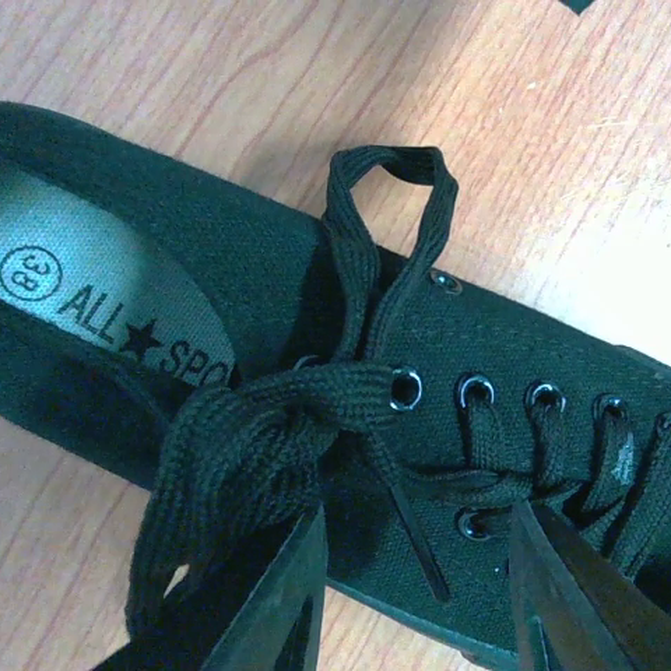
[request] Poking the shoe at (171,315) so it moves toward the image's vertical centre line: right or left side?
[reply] left
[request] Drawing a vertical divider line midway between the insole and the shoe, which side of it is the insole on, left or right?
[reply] left
